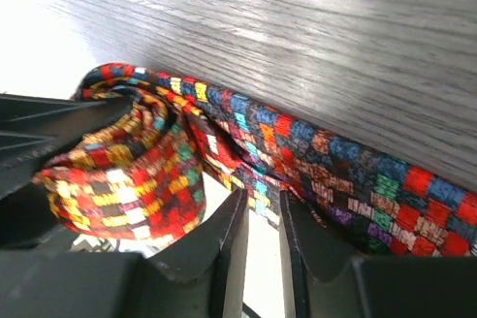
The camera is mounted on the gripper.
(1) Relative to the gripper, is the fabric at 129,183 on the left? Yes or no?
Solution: yes
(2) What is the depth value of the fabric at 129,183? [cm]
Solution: 14.2
